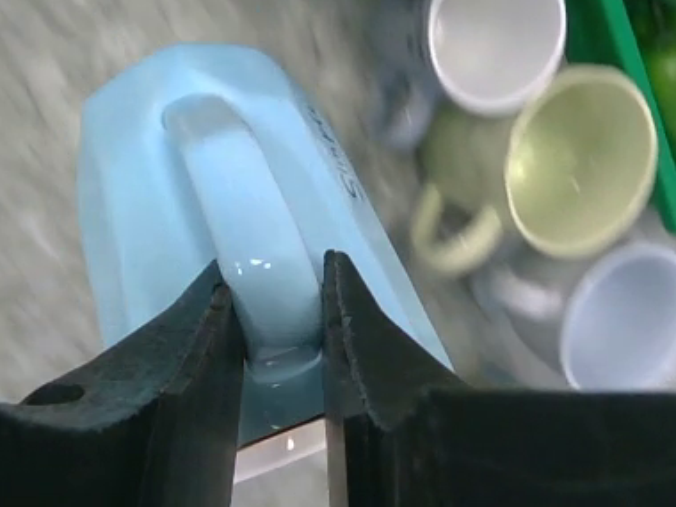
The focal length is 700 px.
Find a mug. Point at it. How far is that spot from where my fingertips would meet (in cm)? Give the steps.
Where the fingertips would meet: pixel (283, 266), depth ≈ 14.9 cm
Mug: pixel (557, 173), depth ≈ 36.6 cm
Ahead = object depth − fingertip depth = 36.6 − 14.9 = 21.7 cm
Right of the fingertips ≈ 13.6 cm
Down from the fingertips ≈ -2.2 cm
Total distance = √(ahead² + right² + down²) = √(21.7² + 13.6² + (-2.2)²) = 25.7 cm
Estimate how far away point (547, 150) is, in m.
0.37
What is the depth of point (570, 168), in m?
0.36
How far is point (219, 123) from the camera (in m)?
0.14
